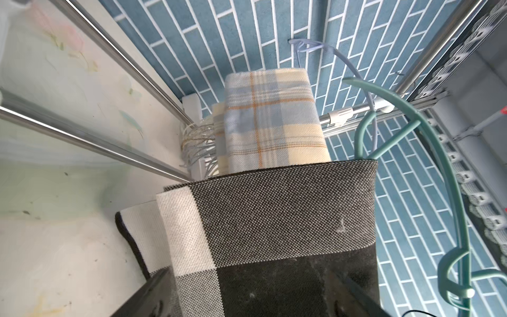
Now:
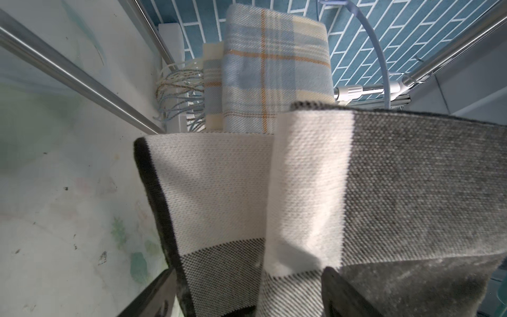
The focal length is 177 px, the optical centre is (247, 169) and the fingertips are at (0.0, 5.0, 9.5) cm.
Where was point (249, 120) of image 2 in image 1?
[247, 157]
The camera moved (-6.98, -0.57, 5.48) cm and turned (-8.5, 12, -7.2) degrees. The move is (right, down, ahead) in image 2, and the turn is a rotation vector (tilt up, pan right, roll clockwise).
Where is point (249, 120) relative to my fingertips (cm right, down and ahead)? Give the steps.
In image 1: (247, 157)
Lens distortion: small
Corrected for the turn = (247, 157) rotated by (8.5, -12, 7.2) degrees = (212, 127)
Shift in x = 212 - 249 = -37 px
Pixels from centre = 212 - 247 = -35 px
Depth = (focal length * move right - pixels from centre * move ahead) / shift = (177 * (-6.98) - (-35) * 5.48) / (-37) = (-1235.46 - (-191.8)) / (-37) = -1043.66 / (-37) = 28.2 cm
Right of the camera: about 0.2 cm
Down from the camera: about -7.2 cm
Offset = (right, down, depth) - fingertips = (0.2, -7.2, 28.2) - (0.0, 5.0, 9.5) = (0.2, -12.2, 18.7) cm
Would closing now pinch that exact spot? no
